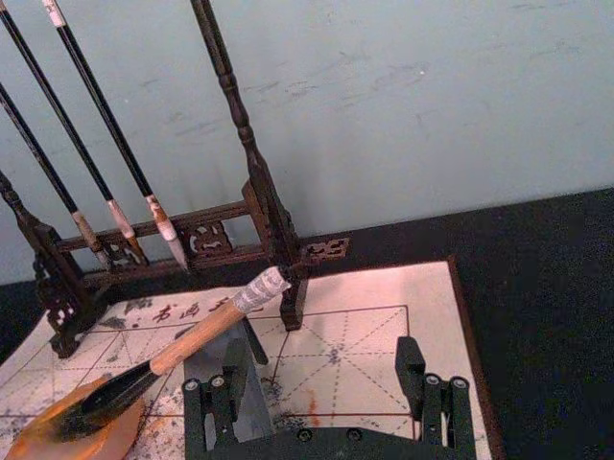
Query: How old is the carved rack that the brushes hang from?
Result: I can't tell the rack's age from this photo.
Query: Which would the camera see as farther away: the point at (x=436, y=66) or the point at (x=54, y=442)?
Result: The point at (x=436, y=66).
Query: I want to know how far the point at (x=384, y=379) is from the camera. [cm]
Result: 25.5 cm.
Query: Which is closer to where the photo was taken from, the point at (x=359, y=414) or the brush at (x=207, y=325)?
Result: The brush at (x=207, y=325).
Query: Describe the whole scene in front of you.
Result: A carved dark rack with several hanging brushes stands on a dark surface against a pale blue-grey wall. In front of it is a light sheet printed with dashed grid lines and some characters, with a large dark-bristled brush resting over an orange dish and a grey object. My black gripper fingers are visible at the bottom of the view.
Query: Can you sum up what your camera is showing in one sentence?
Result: I see a calligraphy setup on a dark surface, with brushes hanging from a carved dark rack and a large brush lying over a grid-marked sheet in front of my gripper.
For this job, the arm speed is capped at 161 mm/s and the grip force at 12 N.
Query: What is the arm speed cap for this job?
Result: 161 mm/s
